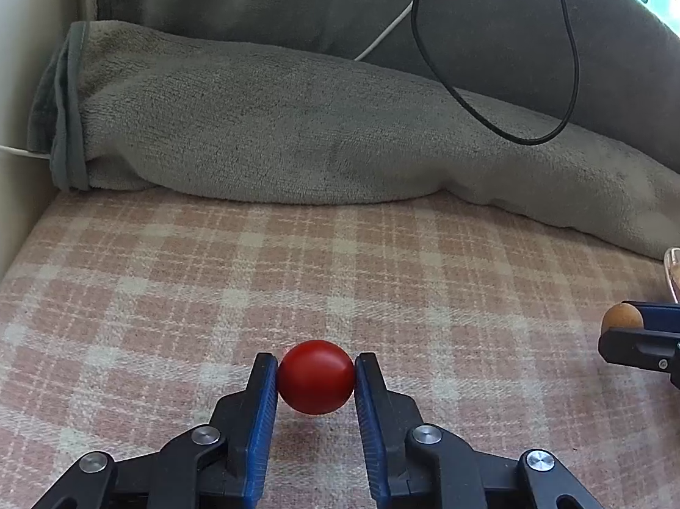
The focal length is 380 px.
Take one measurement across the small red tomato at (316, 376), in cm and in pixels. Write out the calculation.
Actual size ≈ 2.5 cm
Endpoints: (316, 339), (316, 415)
Size in the image = 415 − 339 = 76 px
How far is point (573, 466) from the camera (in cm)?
12.7
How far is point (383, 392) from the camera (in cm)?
9.7
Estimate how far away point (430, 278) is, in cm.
19.1
